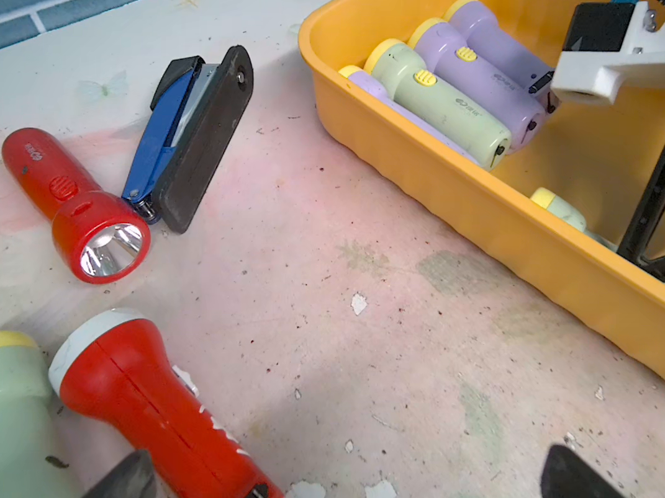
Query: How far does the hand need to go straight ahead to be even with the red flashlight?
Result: approximately 6.3 cm
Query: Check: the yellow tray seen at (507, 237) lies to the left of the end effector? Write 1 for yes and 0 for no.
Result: 0
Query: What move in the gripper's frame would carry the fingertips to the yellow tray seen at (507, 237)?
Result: right: 9.0 cm; down: 2.8 cm; forward: 14.0 cm
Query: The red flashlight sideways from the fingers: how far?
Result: left: 7.9 cm
